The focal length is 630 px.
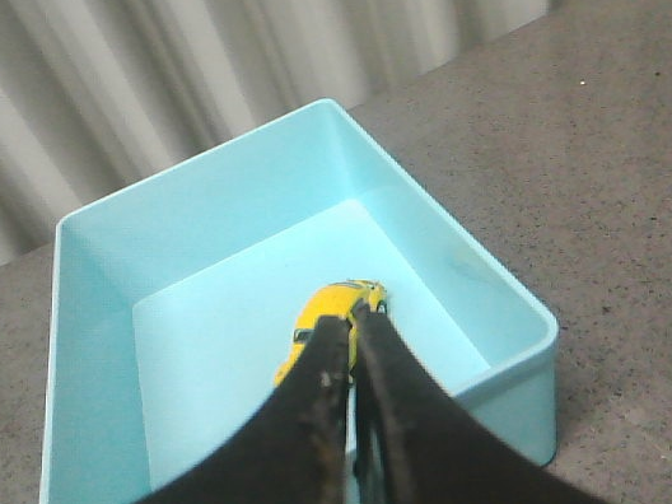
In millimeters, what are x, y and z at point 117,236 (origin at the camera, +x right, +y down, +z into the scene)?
(-175, -13, 508)

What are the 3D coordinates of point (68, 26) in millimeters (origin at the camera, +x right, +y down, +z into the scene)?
(-255, -216, 595)

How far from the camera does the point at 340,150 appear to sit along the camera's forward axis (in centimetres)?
52.5

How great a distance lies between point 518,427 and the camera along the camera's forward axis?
306mm

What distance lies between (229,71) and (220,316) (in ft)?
0.92

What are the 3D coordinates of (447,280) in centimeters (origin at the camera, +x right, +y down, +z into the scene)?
(7.2, 1.8, 40.3)

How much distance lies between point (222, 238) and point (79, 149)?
23.5 centimetres

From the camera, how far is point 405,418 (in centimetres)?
7.7

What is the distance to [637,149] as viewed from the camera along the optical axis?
514 millimetres

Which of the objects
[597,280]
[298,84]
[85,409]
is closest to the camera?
[85,409]

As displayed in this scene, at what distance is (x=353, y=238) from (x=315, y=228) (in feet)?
0.14

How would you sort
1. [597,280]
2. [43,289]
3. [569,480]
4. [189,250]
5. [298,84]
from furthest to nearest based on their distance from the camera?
[298,84] → [43,289] → [189,250] → [597,280] → [569,480]

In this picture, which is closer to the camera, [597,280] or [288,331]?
[597,280]

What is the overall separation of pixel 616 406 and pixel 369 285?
0.18 meters

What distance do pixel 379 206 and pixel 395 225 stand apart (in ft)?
0.09

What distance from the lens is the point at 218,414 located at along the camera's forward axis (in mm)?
433

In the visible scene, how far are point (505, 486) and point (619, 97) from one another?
0.60 m

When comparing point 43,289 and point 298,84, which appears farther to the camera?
point 298,84

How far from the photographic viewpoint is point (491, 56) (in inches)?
28.05

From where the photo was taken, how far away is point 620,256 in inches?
17.11

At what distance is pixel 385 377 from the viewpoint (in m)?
0.09

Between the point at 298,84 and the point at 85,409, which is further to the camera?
the point at 298,84

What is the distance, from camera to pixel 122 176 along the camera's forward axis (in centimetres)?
71.5
